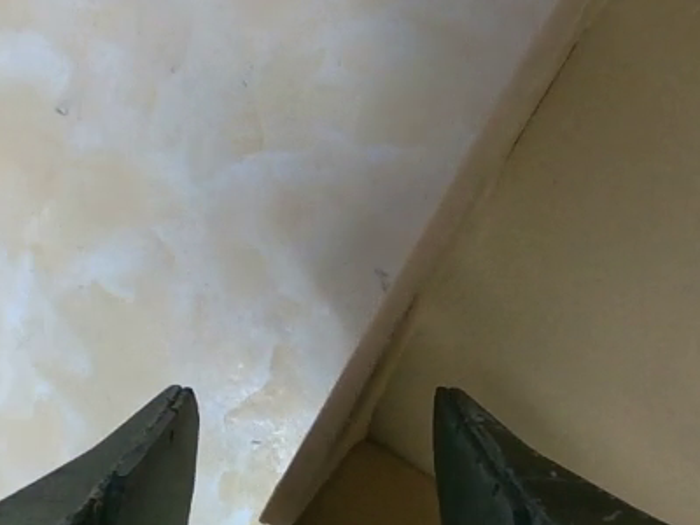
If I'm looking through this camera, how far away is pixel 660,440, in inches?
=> Around 7.1 inches.
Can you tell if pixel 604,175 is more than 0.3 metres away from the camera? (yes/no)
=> No.
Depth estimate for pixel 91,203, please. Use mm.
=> Around 201 millimetres.
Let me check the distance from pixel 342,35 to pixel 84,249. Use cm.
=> Around 8.9 centimetres.
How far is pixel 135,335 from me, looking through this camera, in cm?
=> Around 20.4 centimetres.
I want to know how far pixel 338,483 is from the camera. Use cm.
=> Around 17.9 centimetres.
